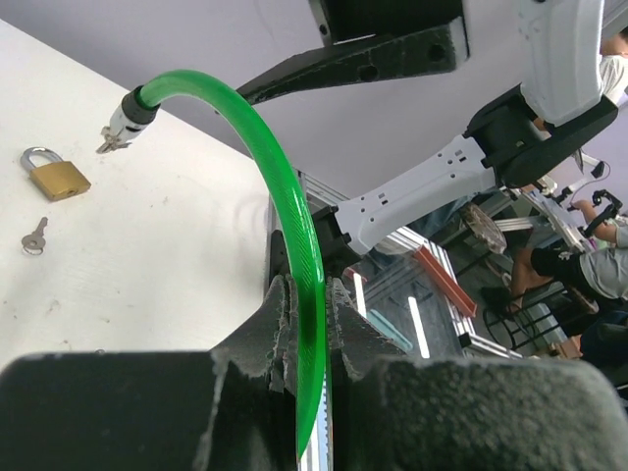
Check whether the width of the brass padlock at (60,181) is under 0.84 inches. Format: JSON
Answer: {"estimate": false}
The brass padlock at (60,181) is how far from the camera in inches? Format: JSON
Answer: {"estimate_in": 17.3}
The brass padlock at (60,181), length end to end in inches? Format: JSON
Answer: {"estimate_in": 3.0}
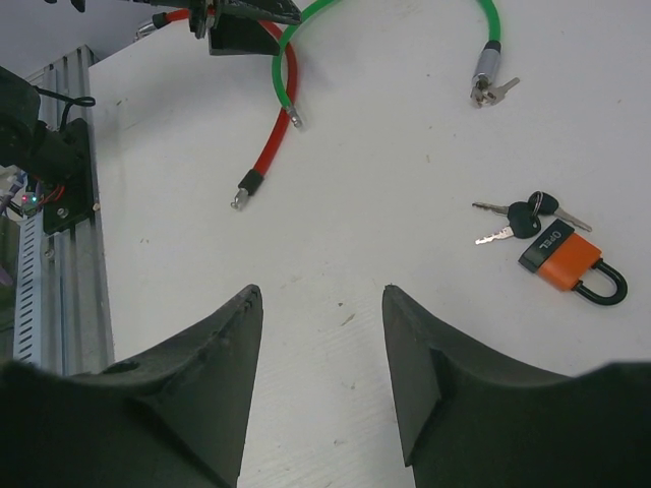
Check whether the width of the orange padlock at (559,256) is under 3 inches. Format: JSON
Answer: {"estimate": true}
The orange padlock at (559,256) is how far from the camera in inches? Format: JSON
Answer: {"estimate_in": 11.9}
